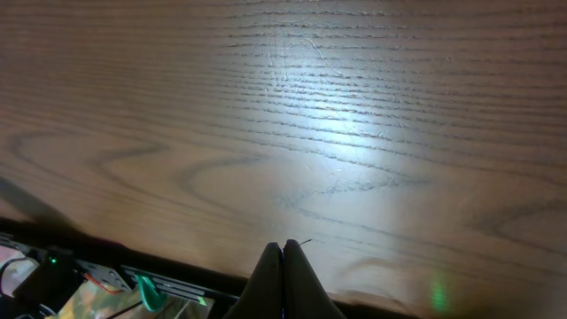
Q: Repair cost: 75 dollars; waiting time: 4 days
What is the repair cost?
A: 75 dollars
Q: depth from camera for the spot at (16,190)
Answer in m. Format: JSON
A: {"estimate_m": 0.38}
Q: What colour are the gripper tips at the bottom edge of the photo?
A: Black
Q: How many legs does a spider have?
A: A spider has eight legs.
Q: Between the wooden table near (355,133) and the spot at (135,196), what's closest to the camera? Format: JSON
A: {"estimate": "wooden table near (355,133)"}
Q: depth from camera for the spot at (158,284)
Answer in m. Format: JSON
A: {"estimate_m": 0.39}
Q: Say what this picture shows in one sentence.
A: A close view of a wood-grain surface, with the dark tips of a gripper at the bottom and some clutter in the lower left corner.
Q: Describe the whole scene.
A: A brown surface with dark wood grain fills most of the view, and a pale patch of light reflects off it. Two dark pointed gripper tips reach in from the bottom edge. Past the surface's dark edge at the lower left, there is a jumble of items, including something green.
